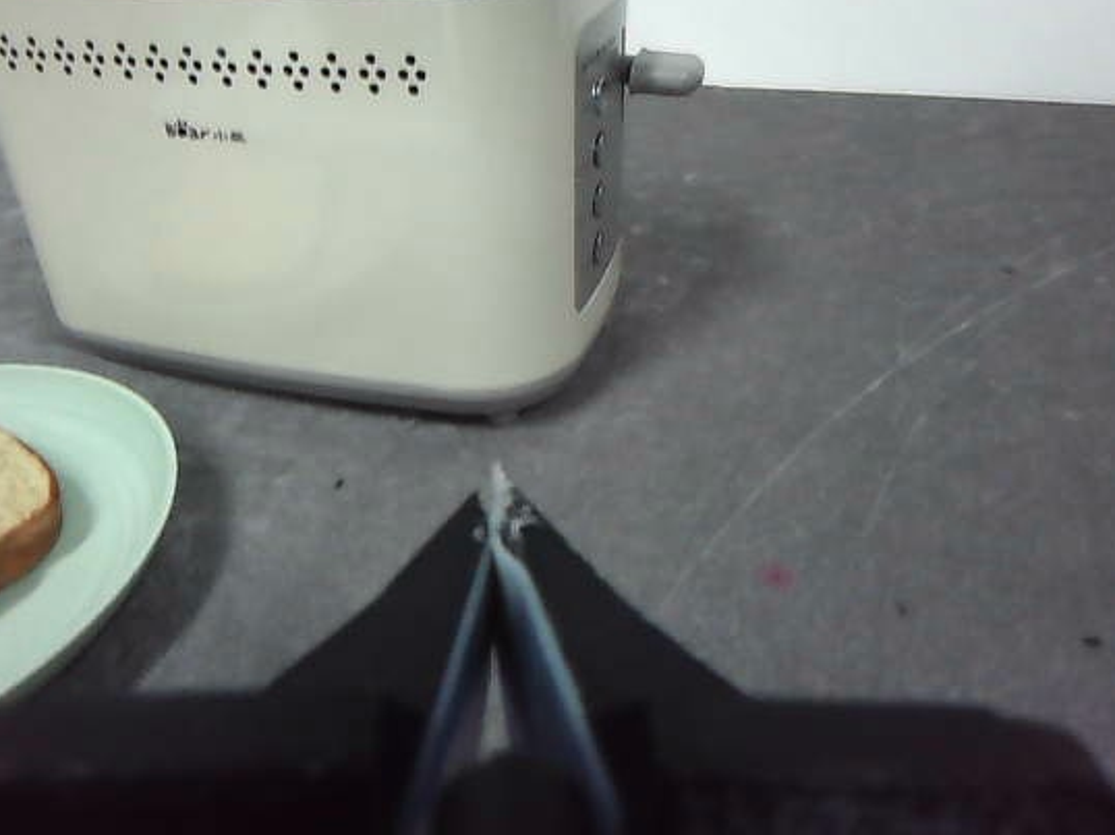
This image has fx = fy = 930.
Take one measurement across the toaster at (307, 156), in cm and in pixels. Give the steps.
Actual size ≈ 24.6 cm
Edge pixels: (8, 168), (623, 145)
Apparent size = √((623 - 8)² + (168 - 145)²) = 615 px
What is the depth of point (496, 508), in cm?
12.3
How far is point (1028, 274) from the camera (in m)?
0.463
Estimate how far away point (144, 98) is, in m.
0.328
